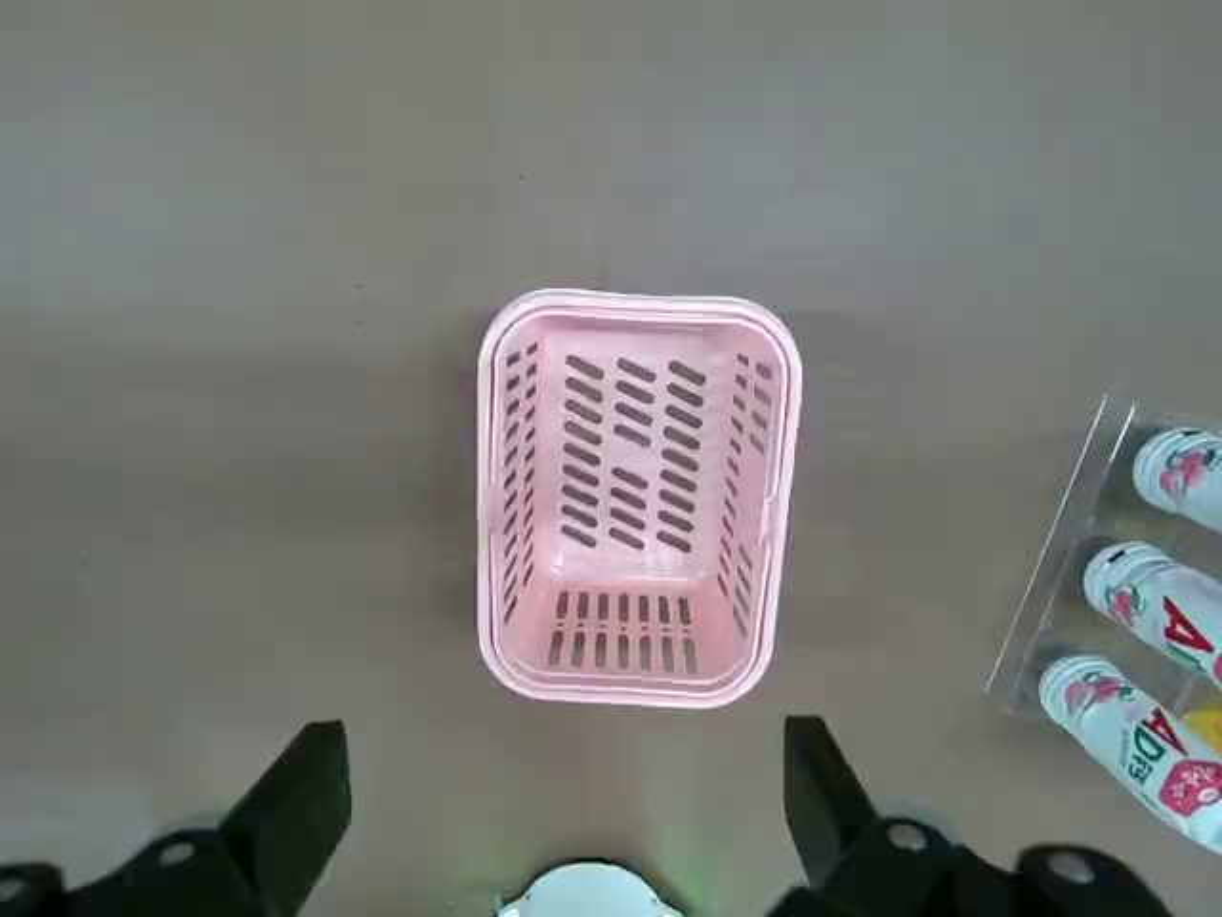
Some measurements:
distance camera the pink basket near (638, 415)
Answer in centimetres. Answer in JSON.
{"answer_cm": 61.4}

Do you know how wide the pink basket near (638, 415) is (centimetres)? Answer in JSON.
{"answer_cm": 19.7}

